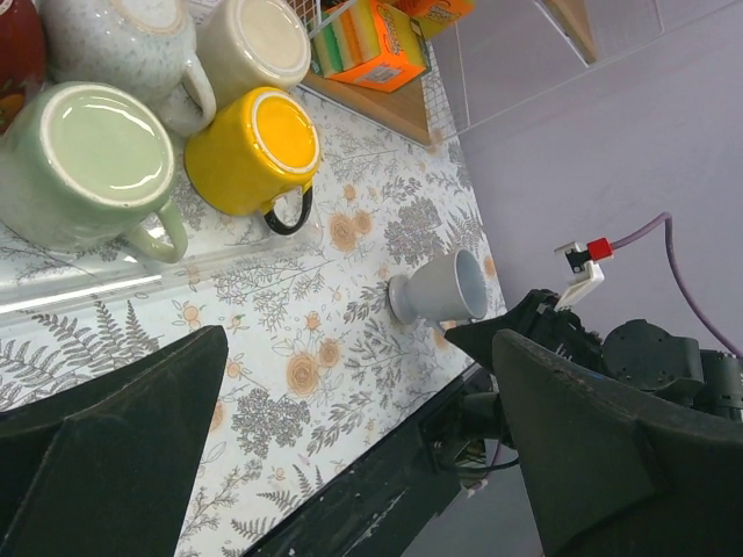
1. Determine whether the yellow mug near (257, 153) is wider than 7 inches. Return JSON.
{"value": false}
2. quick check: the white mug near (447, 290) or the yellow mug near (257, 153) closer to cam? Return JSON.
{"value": "yellow mug"}
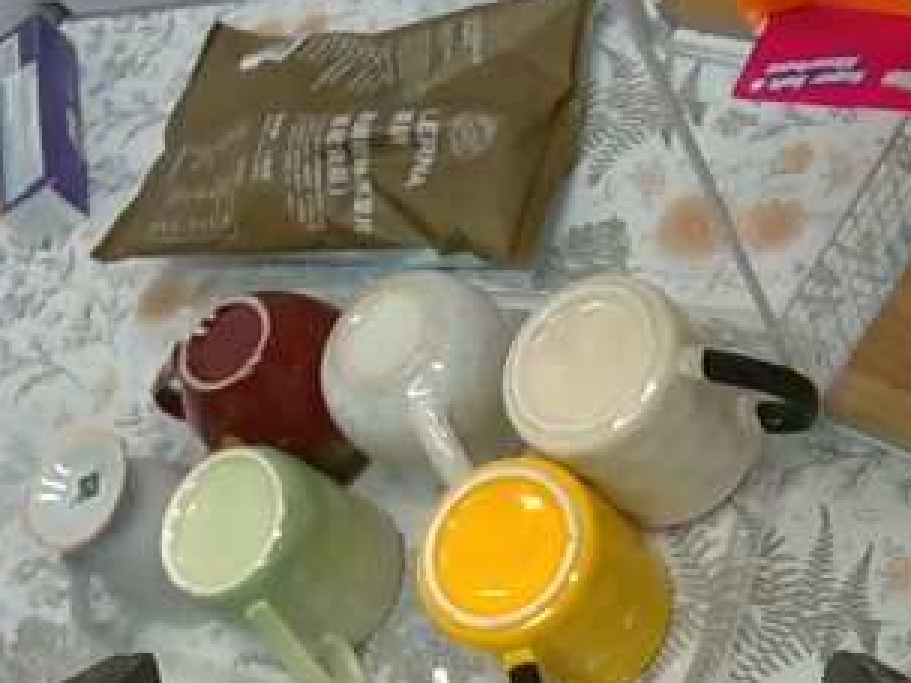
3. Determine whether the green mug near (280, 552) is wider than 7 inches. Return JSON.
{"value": false}
